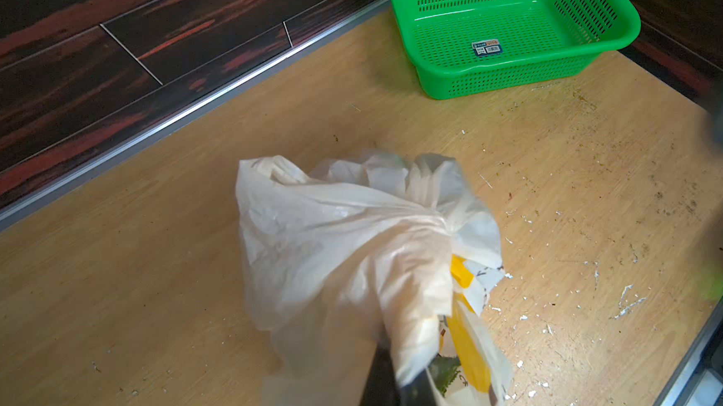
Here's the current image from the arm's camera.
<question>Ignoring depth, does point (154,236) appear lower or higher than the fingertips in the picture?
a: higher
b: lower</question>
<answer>a</answer>
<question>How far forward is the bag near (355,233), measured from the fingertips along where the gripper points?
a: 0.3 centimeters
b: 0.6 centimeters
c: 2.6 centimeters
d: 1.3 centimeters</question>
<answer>c</answer>
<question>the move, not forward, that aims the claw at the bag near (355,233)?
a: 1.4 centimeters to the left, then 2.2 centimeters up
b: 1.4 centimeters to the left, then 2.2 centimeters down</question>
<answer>a</answer>
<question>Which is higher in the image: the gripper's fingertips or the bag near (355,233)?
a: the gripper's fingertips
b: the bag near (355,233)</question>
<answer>b</answer>
